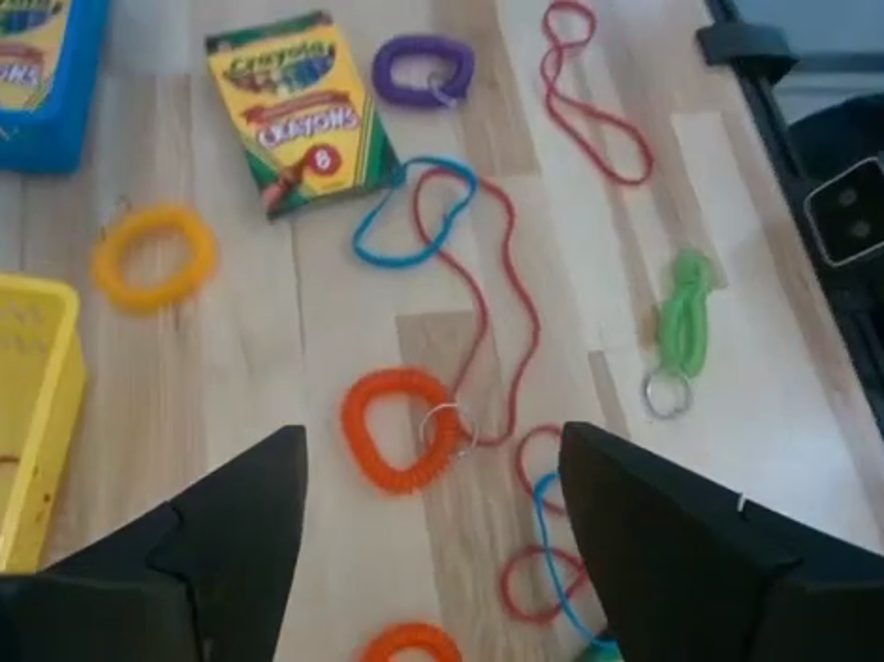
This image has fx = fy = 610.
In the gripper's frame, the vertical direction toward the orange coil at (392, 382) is down.
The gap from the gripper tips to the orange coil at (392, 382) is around 6.4 inches.
